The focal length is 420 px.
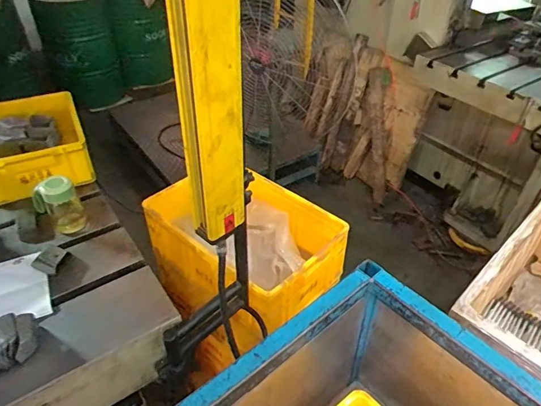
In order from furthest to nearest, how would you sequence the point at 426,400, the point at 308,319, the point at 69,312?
the point at 426,400 > the point at 69,312 > the point at 308,319

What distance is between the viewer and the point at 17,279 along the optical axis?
0.90m

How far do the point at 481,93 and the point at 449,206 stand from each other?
2.688ft

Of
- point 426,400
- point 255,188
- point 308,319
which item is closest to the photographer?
point 308,319

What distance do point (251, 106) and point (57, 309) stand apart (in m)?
1.31

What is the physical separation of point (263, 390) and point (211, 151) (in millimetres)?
452

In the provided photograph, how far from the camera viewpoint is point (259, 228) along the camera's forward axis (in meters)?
1.27

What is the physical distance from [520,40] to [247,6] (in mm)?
1691

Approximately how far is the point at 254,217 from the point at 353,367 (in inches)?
20.02

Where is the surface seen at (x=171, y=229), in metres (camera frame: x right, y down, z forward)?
(-0.259, 0.069, 1.111)

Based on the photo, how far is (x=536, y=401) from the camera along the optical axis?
2.078 ft

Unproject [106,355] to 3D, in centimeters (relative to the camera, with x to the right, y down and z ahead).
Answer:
(-29.6, 27.6, 77.1)

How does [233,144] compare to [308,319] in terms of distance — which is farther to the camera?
[308,319]

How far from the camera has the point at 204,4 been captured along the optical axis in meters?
0.44

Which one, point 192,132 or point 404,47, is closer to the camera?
point 192,132

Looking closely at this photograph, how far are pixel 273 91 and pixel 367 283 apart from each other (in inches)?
51.76

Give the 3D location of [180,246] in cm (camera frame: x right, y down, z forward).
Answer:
(-24.5, 12.0, 115.4)

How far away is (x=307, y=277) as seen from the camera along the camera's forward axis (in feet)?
3.33

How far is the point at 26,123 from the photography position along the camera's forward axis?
124.3cm

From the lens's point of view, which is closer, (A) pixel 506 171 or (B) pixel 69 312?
(B) pixel 69 312

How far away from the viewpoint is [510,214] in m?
2.34

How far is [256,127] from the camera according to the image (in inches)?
83.88

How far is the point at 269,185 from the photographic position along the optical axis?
1288 mm
